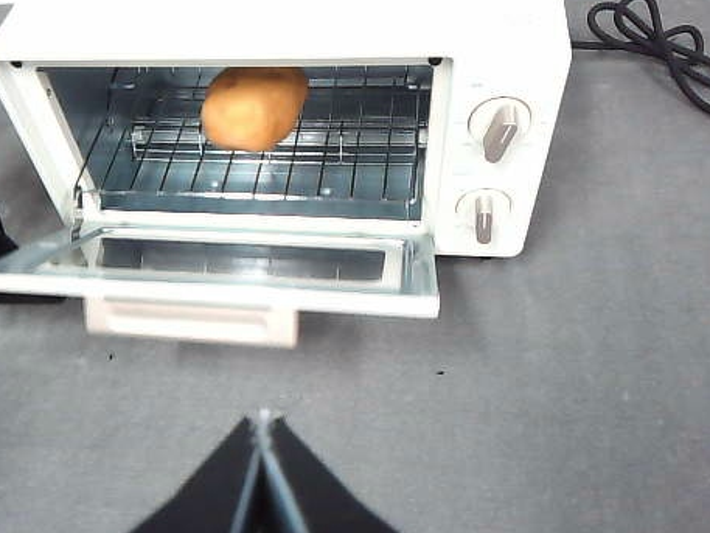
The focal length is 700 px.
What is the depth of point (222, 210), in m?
0.560
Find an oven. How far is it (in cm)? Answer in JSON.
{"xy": [504, 20], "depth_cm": 41.4}
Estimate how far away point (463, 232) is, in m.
0.516
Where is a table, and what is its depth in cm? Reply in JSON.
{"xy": [566, 395], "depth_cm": 48.9}
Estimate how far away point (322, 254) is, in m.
0.585
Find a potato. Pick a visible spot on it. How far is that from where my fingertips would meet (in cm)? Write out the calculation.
Where the fingertips would meet: pixel (266, 432), depth ≈ 13.4 cm
Potato: pixel (252, 109), depth ≈ 46.6 cm
Forward = object depth − fingertip depth = 46.6 − 13.4 = 33.2 cm
Right of the fingertips ≈ -1.0 cm
Down from the fingertips ≈ -15.1 cm
Total distance = √(forward² + right² + down²) = √(33.2² + (-1.0)² + (-15.1)²) = 36.5 cm
